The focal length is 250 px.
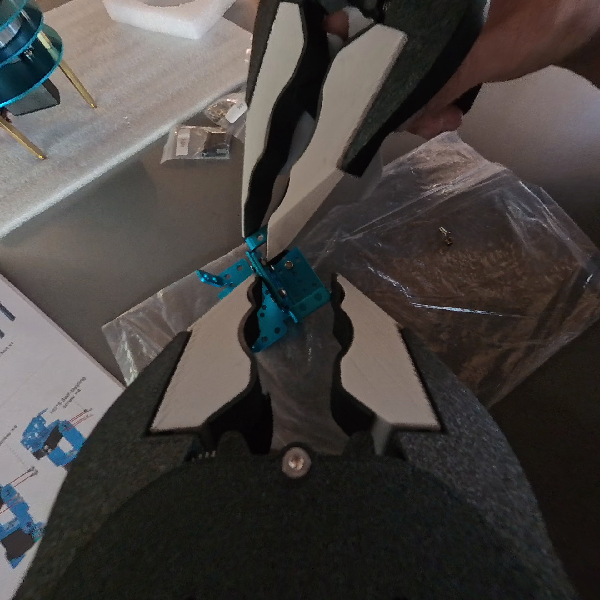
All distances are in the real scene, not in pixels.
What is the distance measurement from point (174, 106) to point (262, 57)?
17.5 centimetres

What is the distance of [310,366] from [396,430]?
0.315ft

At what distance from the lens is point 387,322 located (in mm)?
97

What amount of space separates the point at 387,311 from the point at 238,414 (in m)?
0.125

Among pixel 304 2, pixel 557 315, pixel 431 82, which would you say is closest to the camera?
pixel 431 82

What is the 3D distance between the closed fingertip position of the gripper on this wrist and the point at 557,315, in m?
0.166

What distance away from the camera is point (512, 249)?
17.7cm

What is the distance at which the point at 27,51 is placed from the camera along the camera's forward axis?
0.185 m

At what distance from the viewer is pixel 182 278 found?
18.0 centimetres

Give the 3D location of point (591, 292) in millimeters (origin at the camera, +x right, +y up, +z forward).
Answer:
(190, 5, 164)

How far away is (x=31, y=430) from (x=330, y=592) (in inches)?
7.95

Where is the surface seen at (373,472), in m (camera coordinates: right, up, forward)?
(0.015, -0.034, 0.050)

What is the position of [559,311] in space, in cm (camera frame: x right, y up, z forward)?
(16.6, -0.7, 16.1)

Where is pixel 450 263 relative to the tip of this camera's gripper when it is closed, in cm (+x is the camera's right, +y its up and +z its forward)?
(10.5, 1.1, 2.3)

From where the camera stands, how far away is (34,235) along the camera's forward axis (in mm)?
199

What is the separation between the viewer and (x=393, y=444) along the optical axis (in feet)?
0.208

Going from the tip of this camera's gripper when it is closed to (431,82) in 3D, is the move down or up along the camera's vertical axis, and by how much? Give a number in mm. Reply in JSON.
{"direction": "up", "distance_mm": 53}

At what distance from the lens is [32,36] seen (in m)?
0.176

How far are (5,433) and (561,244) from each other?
378mm

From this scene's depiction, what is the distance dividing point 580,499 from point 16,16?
442mm

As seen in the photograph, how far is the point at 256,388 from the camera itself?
0.073m

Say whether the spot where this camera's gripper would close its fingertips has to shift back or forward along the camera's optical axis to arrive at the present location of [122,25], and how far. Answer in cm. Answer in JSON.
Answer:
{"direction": "forward", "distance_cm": 13.5}

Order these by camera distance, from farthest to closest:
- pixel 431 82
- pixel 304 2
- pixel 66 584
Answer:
1. pixel 304 2
2. pixel 431 82
3. pixel 66 584

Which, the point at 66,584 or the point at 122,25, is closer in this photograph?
the point at 66,584

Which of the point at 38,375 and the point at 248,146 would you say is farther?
the point at 38,375

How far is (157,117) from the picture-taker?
0.234 metres

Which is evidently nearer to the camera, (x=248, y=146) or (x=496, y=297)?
(x=248, y=146)
